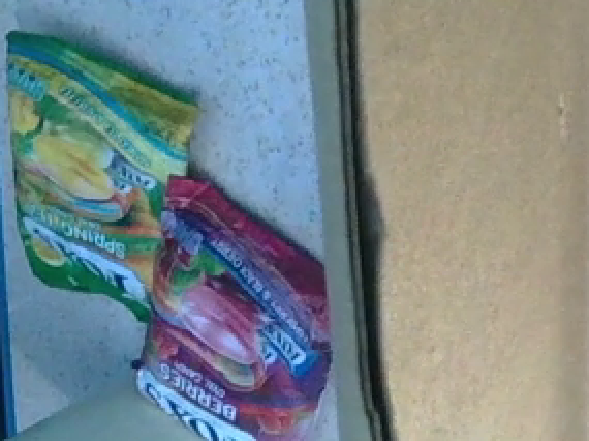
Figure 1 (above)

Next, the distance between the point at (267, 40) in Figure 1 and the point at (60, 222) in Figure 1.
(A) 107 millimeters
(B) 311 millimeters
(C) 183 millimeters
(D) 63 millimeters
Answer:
C
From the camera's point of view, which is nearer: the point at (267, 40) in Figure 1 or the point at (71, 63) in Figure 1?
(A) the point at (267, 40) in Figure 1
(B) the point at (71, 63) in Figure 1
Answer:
A
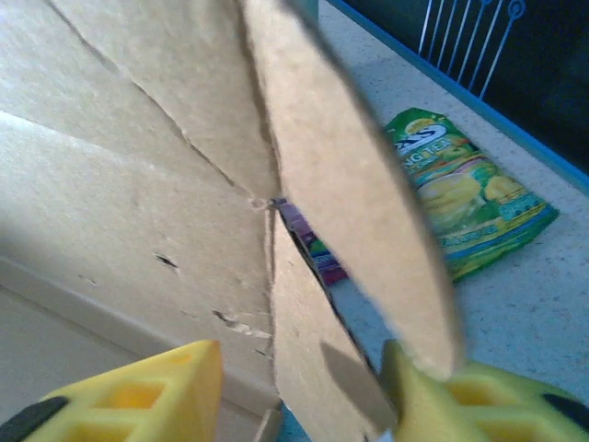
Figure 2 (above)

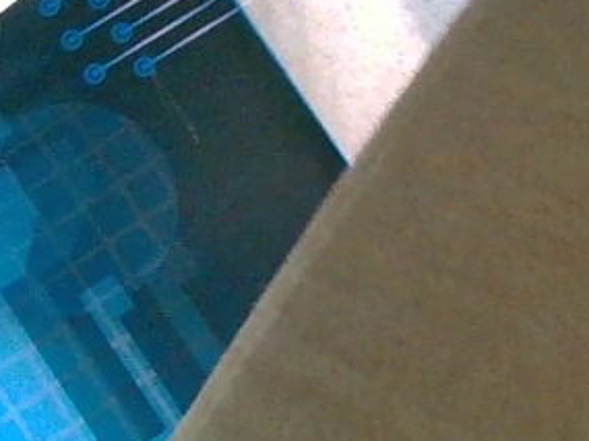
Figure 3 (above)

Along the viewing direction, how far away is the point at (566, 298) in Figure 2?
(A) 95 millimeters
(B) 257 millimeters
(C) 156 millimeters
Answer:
B
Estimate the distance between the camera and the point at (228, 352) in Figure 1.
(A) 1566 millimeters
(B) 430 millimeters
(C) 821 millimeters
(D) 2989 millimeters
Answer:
B
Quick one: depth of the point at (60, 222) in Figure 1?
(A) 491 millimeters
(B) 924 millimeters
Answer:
A
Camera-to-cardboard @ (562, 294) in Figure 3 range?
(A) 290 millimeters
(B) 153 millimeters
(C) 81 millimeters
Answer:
C
